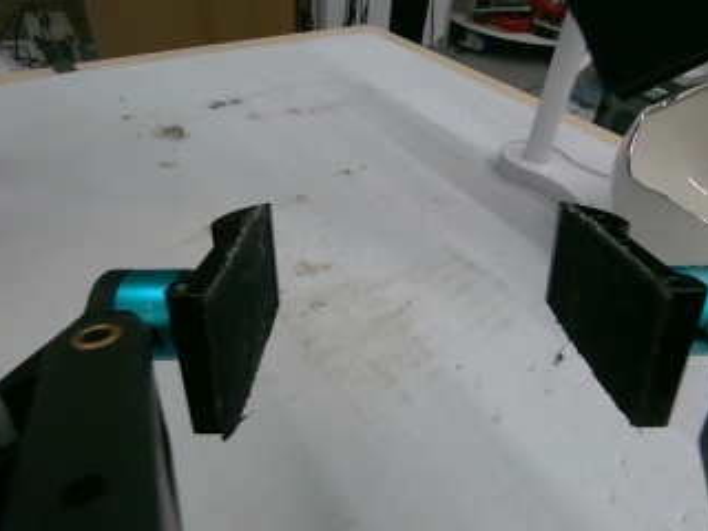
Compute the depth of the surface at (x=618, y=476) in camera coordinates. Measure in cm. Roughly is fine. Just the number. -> 20
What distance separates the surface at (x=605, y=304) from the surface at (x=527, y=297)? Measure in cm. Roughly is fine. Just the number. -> 20
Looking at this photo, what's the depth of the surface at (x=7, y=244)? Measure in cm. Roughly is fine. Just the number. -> 30
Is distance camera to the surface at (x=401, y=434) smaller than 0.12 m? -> No
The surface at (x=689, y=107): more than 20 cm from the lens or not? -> Yes
